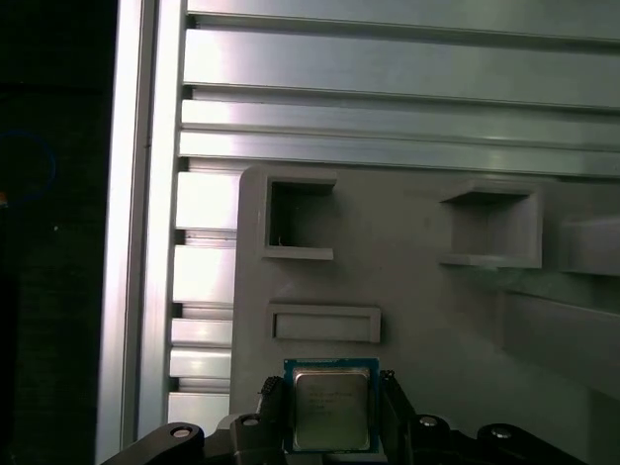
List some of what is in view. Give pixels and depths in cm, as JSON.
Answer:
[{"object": "small flat square silver-topped cpu", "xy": [330, 410], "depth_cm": 14.3}]

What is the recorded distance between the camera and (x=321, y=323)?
0.648 ft

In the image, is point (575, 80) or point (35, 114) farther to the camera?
point (35, 114)

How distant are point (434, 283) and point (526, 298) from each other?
0.044m

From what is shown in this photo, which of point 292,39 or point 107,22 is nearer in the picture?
point 292,39

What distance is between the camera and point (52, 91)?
1.058 meters

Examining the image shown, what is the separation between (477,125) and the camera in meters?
0.222

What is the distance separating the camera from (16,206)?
3.418 feet

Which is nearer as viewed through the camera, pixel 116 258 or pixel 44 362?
pixel 116 258

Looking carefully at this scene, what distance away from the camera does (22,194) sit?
3.426ft

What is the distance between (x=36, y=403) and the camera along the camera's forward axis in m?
1.016

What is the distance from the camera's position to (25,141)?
105.1 cm

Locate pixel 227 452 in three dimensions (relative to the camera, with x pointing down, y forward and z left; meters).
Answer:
(0.057, 0.099, 0.021)

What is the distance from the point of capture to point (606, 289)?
215 millimetres

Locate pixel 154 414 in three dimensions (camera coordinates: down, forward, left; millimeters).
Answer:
(99, 209, 84)

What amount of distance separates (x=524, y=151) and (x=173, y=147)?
0.197m

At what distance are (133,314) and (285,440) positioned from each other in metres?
0.116

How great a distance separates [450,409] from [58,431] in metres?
1.179
